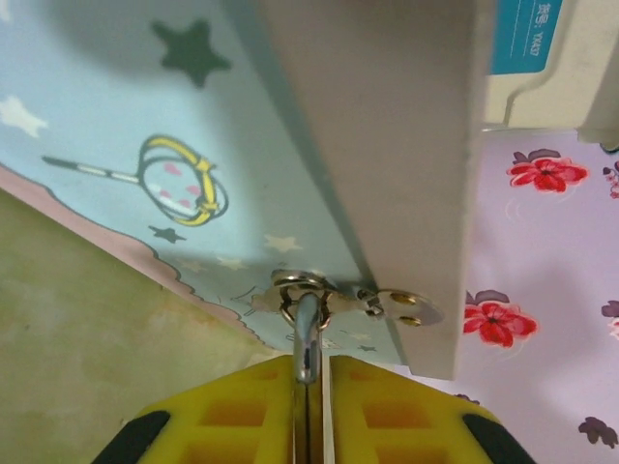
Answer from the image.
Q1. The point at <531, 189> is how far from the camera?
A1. Its depth is about 0.65 m.

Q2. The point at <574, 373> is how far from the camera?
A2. Its depth is about 0.53 m.

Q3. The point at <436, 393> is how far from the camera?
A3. Its depth is about 0.07 m.

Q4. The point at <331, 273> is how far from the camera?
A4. Its depth is about 0.07 m.

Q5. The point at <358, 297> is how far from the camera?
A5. Its depth is about 0.08 m.

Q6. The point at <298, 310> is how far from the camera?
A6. Its depth is about 0.07 m.

